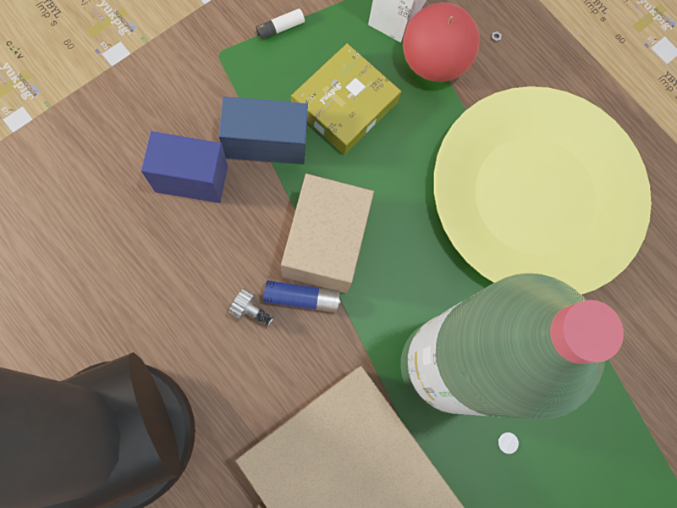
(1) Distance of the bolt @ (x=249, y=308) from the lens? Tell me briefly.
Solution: The camera sees the bolt @ (x=249, y=308) at a depth of 0.599 m.
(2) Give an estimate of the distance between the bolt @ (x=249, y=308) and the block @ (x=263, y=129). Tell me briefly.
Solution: The straight-line distance between the bolt @ (x=249, y=308) and the block @ (x=263, y=129) is 0.165 m.
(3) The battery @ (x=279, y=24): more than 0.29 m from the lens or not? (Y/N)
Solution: Y.
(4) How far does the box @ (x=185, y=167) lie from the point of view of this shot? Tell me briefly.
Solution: In camera coordinates, the box @ (x=185, y=167) has a depth of 0.581 m.
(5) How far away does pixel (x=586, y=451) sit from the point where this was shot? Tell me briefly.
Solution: From the lens, pixel (x=586, y=451) is about 0.609 m away.
